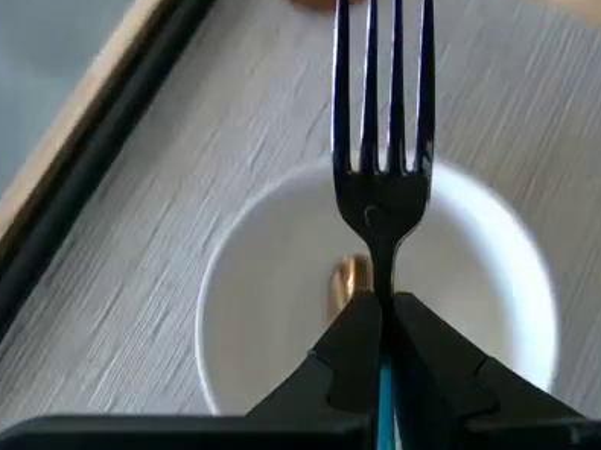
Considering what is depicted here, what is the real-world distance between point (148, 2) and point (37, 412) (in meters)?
0.26

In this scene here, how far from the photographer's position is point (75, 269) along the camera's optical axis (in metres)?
0.30

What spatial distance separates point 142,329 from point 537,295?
216mm

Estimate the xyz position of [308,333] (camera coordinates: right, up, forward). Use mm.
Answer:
(5, -62, 282)

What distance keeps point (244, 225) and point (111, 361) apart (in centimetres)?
12.9

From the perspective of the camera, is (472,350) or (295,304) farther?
(295,304)

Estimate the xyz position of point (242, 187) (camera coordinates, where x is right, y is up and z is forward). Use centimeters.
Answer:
(-3.4, 2.3, 30.6)

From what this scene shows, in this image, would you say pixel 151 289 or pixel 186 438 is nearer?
pixel 186 438

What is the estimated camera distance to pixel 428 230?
0.29 metres

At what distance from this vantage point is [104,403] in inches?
11.23

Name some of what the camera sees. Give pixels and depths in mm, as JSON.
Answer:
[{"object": "dark fork", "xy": [382, 195], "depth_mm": 105}]

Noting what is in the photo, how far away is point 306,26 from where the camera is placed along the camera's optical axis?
324mm

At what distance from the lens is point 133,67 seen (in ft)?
1.05

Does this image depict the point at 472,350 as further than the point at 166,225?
No

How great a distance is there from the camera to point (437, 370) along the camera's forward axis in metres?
0.07

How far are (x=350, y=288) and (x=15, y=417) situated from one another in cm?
20.1

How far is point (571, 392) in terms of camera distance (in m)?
0.27

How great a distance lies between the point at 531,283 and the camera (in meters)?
0.22
